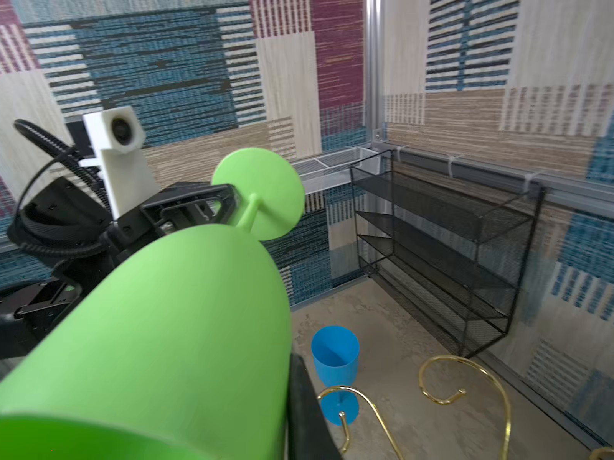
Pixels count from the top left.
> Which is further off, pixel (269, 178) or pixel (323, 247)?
pixel (323, 247)
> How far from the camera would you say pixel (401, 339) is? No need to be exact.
666 mm
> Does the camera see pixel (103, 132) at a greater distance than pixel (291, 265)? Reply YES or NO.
NO
